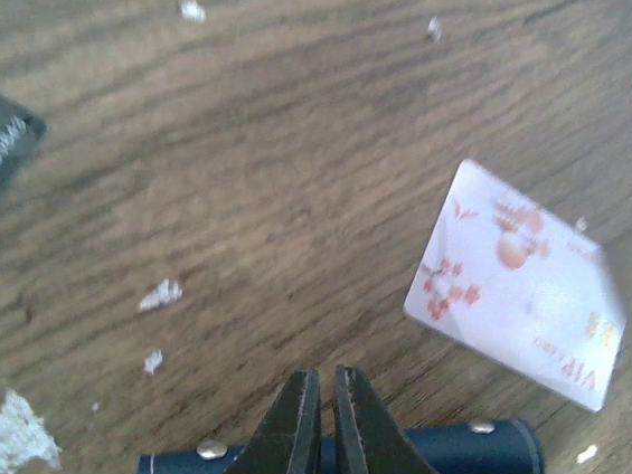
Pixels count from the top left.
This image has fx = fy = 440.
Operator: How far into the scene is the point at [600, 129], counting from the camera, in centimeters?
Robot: 16.1 centimeters.
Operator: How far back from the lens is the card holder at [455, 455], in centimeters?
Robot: 11.7 centimeters.
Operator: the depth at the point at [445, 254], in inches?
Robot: 5.3 inches.
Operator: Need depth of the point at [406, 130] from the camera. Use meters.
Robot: 0.134 meters.
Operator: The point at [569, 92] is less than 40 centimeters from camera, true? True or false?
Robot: True.
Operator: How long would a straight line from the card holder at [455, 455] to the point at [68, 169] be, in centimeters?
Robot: 12.2 centimeters.
